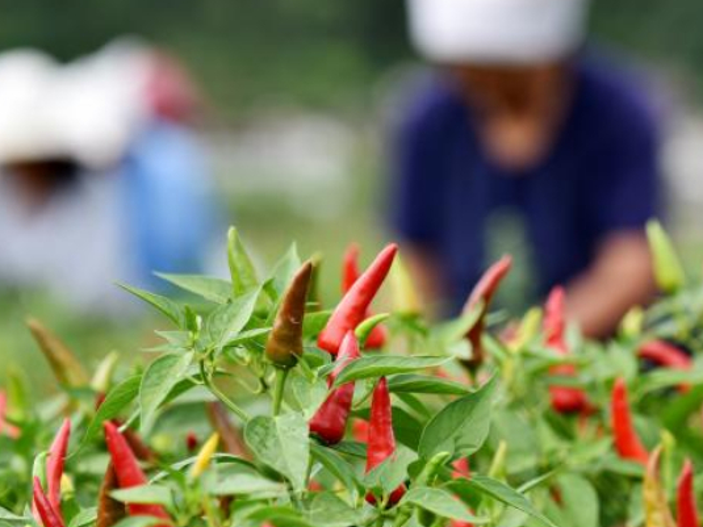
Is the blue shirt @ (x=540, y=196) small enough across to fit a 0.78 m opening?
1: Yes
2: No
1: Yes
